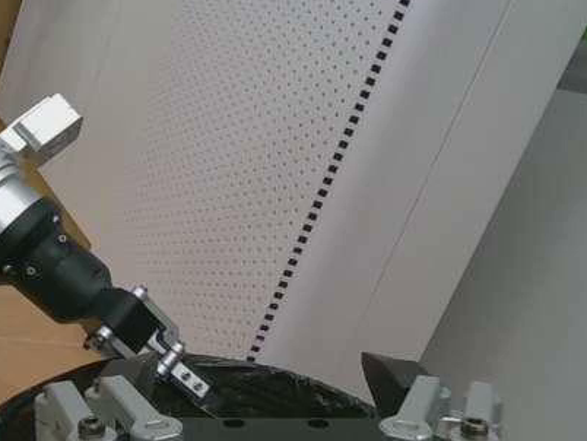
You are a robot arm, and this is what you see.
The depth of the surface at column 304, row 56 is 68.9 centimeters.
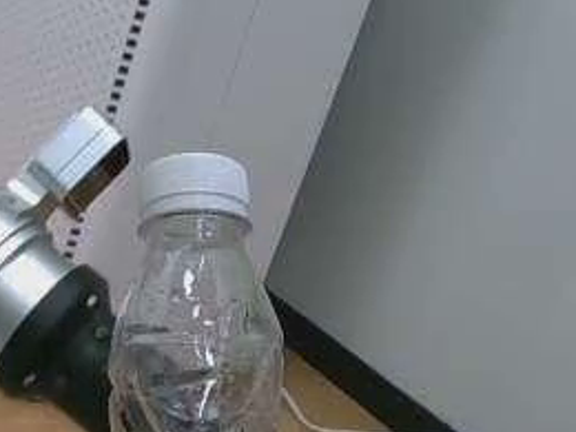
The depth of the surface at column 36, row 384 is 37.0 centimeters.
